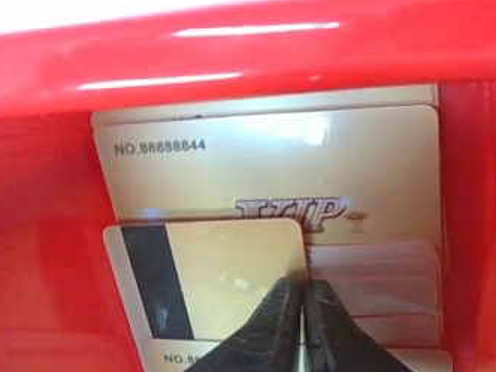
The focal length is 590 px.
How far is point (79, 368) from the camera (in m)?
0.147
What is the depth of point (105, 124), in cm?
13.9
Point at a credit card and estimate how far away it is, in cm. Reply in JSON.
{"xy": [353, 174], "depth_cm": 13.1}
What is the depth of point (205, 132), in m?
0.134
